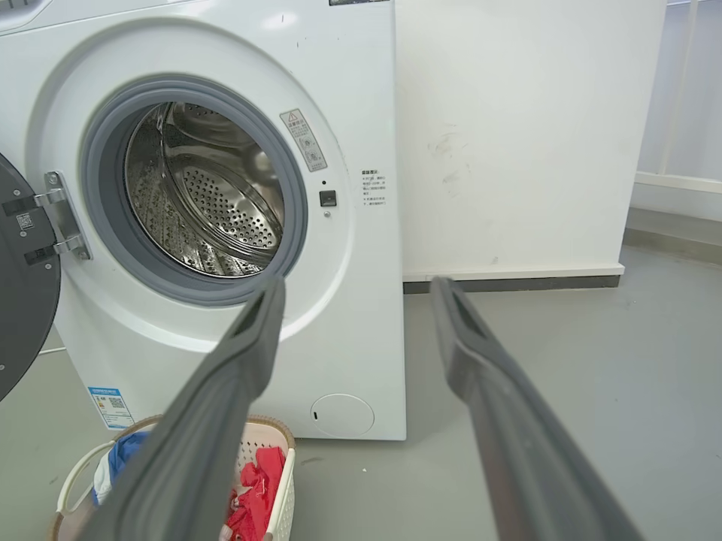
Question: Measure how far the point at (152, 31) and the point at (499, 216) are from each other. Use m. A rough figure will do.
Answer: 0.94 m.

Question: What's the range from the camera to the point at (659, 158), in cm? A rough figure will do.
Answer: 143 cm.

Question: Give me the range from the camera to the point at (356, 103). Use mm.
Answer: 438 mm.

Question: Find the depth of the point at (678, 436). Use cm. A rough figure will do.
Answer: 68 cm.

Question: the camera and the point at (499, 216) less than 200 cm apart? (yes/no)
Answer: Yes.

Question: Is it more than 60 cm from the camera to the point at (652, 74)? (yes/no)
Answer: Yes.

